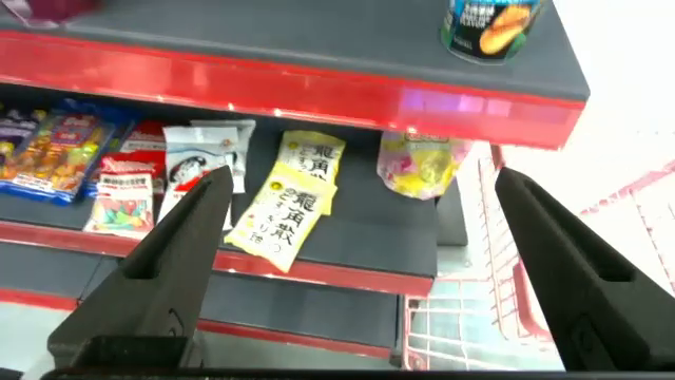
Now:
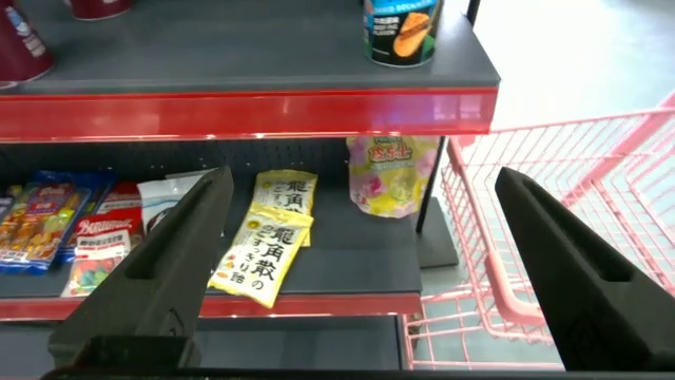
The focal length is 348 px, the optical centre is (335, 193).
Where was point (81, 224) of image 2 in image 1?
[105, 160]
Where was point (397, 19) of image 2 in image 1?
[492, 11]
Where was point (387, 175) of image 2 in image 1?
[420, 156]
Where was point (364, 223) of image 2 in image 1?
[387, 199]
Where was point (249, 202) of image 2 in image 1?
[274, 161]
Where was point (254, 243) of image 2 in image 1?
[276, 205]
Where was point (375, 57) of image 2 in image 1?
[454, 47]
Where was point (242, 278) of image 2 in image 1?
[260, 239]
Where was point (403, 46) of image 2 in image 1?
[490, 43]
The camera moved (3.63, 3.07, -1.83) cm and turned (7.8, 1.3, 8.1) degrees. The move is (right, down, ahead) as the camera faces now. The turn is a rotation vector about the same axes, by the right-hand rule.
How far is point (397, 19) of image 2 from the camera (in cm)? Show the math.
In image 1: (492, 11)
Lens distortion: small
Corrected for the turn = (492, 11) rotated by (-7.8, -1.3, -8.1) degrees = (451, 51)
Parallax in x = 451 - 397 = 54 px
Pixels from centre = 451 - 335 = 116 px
Depth = (focal length * move right - pixels from centre * move ahead) / parallax = (348 * 3.63 - 116 * (-1.83)) / 54 = (1263.24 - (-212.28)) / 54 = 1475.52 / 54 = 27.3 cm
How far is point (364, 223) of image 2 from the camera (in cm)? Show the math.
In image 1: (387, 199)
Lens distortion: small
Corrected for the turn = (387, 199) rotated by (-7.8, -1.3, -8.1) degrees = (383, 240)
Parallax in x = 383 - 364 = 19 px
Pixels from centre = 383 - 335 = 48 px
Depth = (focal length * move right - pixels from centre * move ahead) / parallax = (348 * 3.63 - 48 * (-1.83)) / 19 = (1263.24 - (-87.84)) / 19 = 1351.08 / 19 = 71.1 cm
